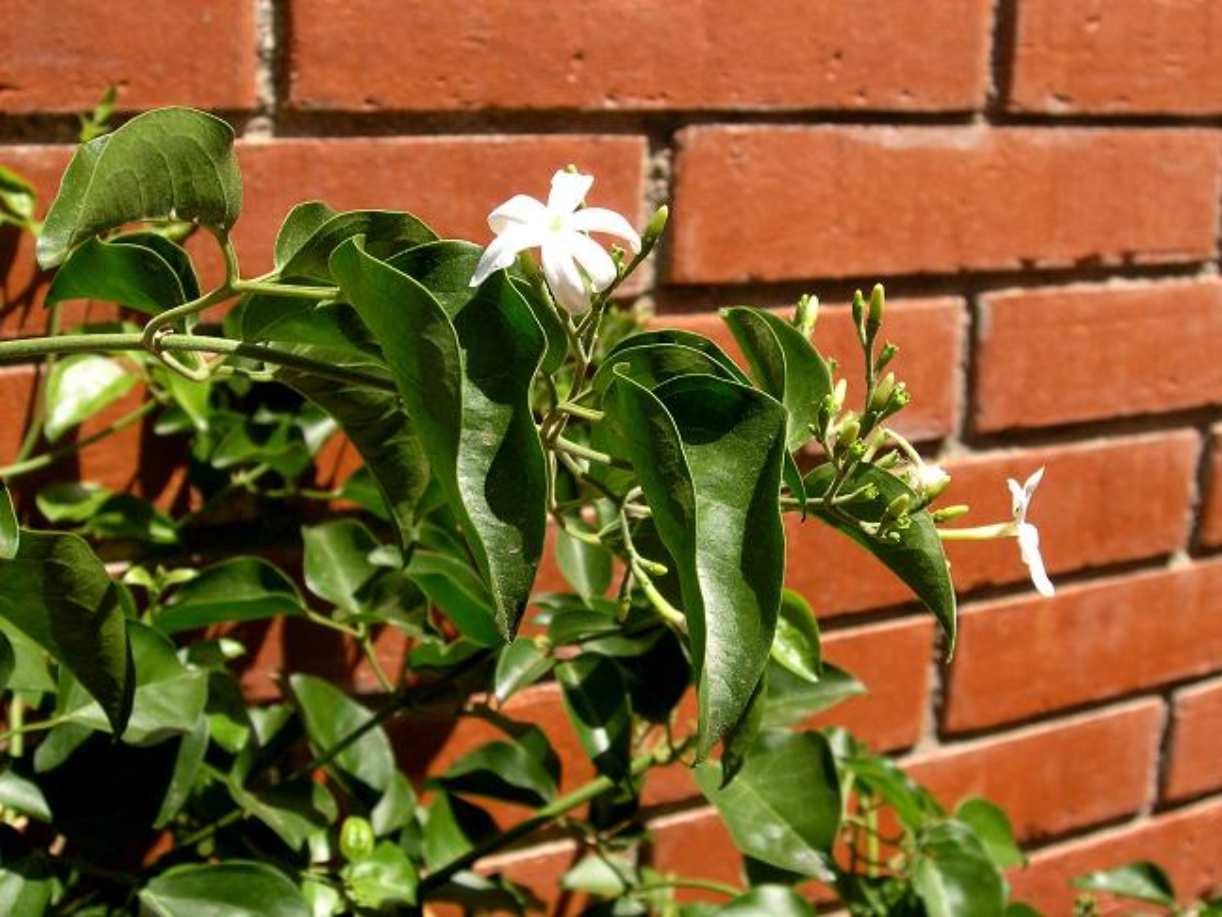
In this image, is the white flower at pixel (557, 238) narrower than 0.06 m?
yes
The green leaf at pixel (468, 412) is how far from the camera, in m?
0.52 m
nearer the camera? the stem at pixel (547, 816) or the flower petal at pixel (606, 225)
the flower petal
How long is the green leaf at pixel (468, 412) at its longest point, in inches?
3 in
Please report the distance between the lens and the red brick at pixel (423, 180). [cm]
82 cm
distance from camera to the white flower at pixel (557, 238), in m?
0.56 m
